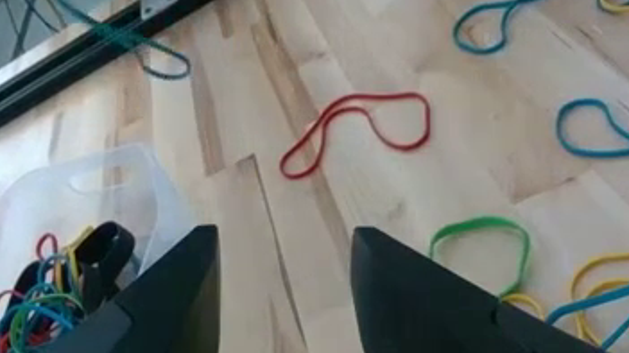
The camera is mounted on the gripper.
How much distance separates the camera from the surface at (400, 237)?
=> The surface at (400, 237) sits about 13.5 inches away.
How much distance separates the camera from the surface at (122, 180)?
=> The surface at (122, 180) sits about 19.4 inches away.
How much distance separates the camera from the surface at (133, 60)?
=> The surface at (133, 60) sits about 24.9 inches away.
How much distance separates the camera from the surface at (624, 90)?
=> The surface at (624, 90) sits about 13.6 inches away.
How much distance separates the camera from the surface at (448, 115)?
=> The surface at (448, 115) sits about 15.2 inches away.
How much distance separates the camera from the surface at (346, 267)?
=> The surface at (346, 267) sits about 13.5 inches away.
